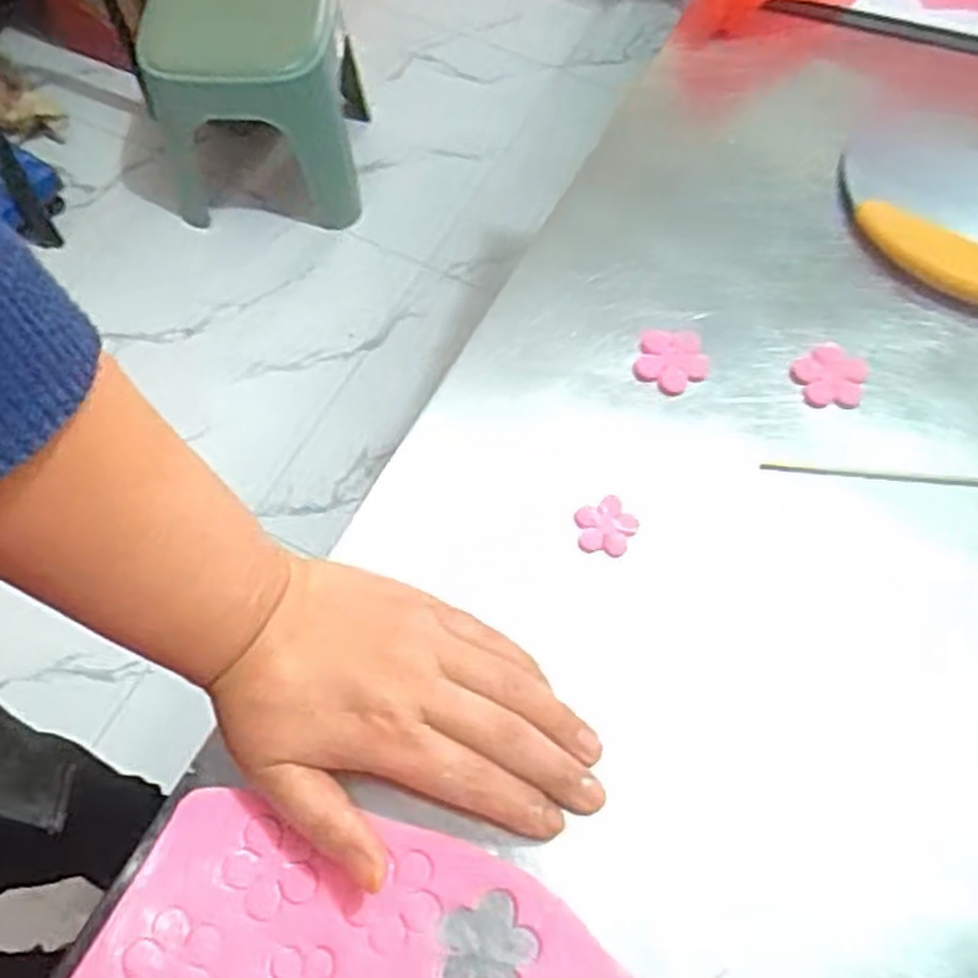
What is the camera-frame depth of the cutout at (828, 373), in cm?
41.2
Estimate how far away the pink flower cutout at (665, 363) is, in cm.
41.7
